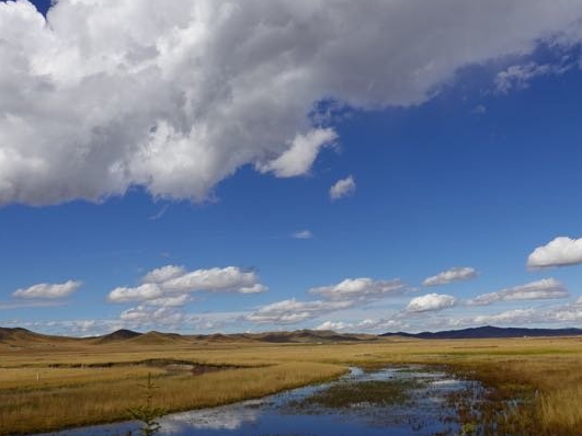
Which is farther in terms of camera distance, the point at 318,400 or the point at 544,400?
the point at 318,400

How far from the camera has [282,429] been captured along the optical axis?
3097cm

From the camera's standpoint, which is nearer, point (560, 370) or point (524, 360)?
point (560, 370)

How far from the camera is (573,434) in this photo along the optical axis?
82.6ft

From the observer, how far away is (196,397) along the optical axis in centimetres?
4338

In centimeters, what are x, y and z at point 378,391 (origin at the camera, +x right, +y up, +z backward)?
(735, -1459, -4835)

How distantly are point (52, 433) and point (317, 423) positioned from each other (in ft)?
47.5

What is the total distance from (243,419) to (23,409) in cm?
1386

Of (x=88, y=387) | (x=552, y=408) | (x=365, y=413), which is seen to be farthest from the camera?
(x=88, y=387)

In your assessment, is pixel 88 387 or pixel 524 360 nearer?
pixel 88 387

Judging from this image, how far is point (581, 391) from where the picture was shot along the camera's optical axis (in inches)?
1268

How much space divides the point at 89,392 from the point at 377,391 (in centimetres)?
2311

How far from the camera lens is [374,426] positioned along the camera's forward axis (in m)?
31.4

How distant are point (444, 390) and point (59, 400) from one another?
29416 mm

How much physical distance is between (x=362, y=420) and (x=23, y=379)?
42259 millimetres

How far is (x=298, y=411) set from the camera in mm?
37848

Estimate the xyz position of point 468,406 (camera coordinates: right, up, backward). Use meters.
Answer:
(11.14, -11.89, -35.99)

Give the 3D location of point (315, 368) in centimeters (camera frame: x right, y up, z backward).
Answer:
(309, -1921, -7365)

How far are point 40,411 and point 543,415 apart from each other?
95.4ft

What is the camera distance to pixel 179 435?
1192 inches

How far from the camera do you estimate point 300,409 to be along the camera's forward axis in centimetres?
3881

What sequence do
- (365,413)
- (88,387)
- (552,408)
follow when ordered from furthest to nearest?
(88,387) → (365,413) → (552,408)

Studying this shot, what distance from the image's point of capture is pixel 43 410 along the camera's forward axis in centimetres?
3664
